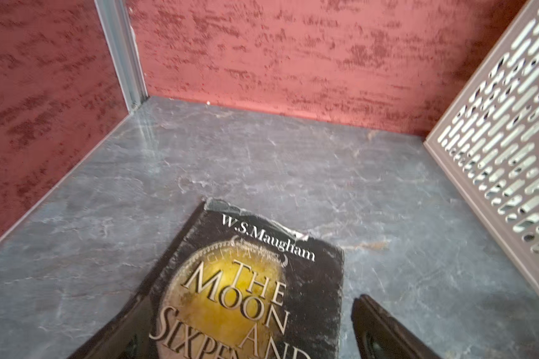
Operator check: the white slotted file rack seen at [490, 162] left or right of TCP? To reach the white slotted file rack seen at [490, 162], the hand has to go right.
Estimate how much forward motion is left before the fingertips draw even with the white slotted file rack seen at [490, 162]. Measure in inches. In the pointing direction, the distance still to close between the jaws and the white slotted file rack seen at [490, 162] is 7.5 inches.
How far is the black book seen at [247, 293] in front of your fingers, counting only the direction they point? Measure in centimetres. In the pointing direction, the distance still to close between the jaws and the black book seen at [247, 293] is 4.9 centimetres.
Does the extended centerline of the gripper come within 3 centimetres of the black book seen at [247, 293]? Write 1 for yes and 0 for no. 0
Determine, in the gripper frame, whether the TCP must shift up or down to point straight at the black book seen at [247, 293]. In the gripper frame, pointing straight at the black book seen at [247, 293] requires the gripper to move down.
